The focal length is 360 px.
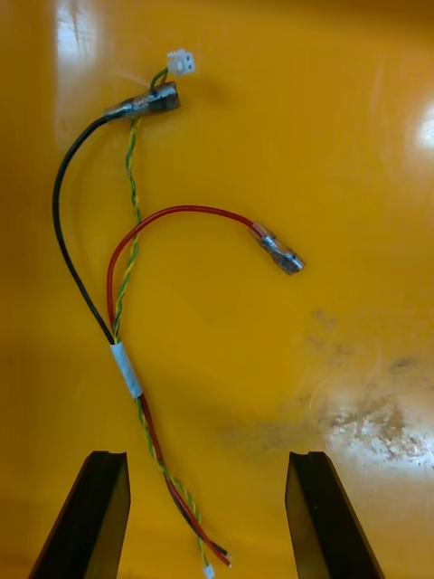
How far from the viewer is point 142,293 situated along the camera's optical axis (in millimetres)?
129

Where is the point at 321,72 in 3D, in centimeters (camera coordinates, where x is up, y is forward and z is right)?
(6.3, 10.2, 3.2)

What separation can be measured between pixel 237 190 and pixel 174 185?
0.067ft

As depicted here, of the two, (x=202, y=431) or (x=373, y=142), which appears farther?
(x=202, y=431)

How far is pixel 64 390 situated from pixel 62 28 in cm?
12.6

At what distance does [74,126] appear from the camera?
11.1 cm

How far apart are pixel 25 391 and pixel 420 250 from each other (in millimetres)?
159

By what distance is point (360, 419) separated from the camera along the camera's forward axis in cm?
14.1

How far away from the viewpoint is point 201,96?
0.11 meters

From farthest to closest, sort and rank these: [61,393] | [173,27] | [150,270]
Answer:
[61,393] > [150,270] > [173,27]

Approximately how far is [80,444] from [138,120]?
0.13 m

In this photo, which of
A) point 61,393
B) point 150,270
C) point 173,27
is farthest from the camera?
point 61,393

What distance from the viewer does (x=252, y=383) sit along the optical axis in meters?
0.14

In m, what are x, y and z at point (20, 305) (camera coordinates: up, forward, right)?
(-0.006, 0.133, -0.071)

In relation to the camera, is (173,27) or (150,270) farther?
(150,270)

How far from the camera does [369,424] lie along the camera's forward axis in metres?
0.14

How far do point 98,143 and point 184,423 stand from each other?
0.362 ft

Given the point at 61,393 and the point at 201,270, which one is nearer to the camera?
the point at 201,270

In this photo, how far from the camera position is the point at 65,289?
0.13 m

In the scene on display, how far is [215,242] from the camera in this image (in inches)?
4.76

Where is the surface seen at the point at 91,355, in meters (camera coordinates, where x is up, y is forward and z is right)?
(-0.026, 0.139, -0.046)

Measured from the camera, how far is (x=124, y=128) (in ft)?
0.36

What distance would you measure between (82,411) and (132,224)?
0.08 m
